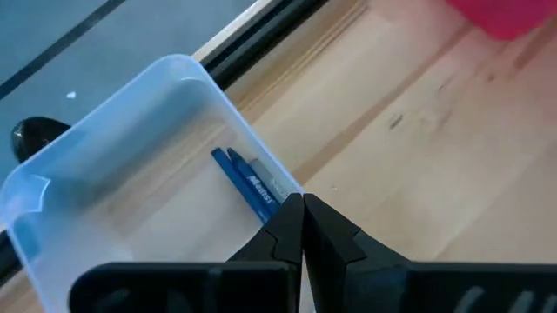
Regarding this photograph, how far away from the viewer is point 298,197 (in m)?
0.10

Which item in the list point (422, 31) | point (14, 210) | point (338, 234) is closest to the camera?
point (338, 234)

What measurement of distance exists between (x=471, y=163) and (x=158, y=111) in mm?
210

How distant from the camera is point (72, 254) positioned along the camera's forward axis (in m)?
0.17

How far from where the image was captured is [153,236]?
0.646 ft

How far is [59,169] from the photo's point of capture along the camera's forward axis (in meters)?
0.17

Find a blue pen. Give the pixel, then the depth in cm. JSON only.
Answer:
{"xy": [245, 187], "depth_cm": 19.6}

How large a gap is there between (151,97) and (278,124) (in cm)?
8.6

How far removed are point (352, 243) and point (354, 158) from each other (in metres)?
0.13

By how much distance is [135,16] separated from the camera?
49.84 inches

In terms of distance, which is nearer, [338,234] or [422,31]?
[338,234]

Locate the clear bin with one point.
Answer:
(174, 67)

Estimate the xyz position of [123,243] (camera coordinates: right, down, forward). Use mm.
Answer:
(-112, 60, 198)

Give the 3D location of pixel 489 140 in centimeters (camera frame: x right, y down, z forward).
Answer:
(14.0, -1.2, 18.6)

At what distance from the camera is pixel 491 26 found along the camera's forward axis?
0.20 meters

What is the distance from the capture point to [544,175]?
17.7cm

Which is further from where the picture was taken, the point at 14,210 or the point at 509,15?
the point at 509,15

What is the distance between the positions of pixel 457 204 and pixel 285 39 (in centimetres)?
17.4

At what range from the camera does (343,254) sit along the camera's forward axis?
2.43 inches
